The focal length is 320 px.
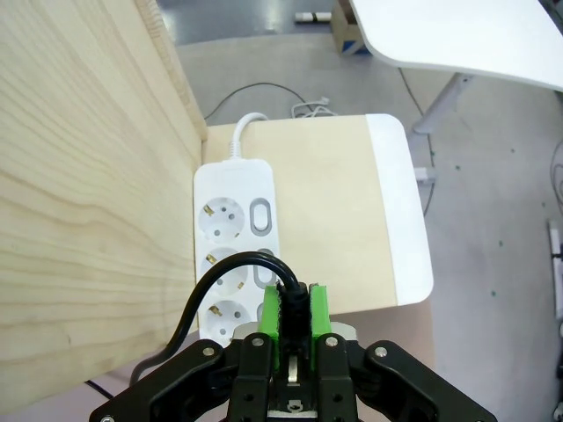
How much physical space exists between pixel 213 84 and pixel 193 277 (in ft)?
4.577

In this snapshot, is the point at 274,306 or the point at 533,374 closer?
the point at 274,306

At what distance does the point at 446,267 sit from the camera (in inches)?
48.51

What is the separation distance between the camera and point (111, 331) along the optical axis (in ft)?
0.355

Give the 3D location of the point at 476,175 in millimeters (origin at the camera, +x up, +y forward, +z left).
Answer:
(207, 1325, -933)

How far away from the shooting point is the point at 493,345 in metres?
1.154

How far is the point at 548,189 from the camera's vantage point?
1315 mm

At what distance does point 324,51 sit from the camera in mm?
1476

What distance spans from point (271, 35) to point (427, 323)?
1.622 metres

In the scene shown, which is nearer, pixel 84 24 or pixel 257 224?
pixel 84 24

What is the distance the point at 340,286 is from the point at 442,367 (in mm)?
1221

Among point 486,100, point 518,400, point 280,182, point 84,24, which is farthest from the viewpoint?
point 486,100

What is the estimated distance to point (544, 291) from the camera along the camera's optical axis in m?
1.197

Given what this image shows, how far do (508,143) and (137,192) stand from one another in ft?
5.952

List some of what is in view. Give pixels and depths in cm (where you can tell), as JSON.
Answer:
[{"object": "white socket block", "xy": [230, 237], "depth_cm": 25.8}, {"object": "cable", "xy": [194, 294]}]

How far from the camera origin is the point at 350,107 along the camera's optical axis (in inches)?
55.02

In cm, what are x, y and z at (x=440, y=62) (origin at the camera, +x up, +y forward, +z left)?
(24.6, 41.7, -24.9)

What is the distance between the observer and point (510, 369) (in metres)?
1.125
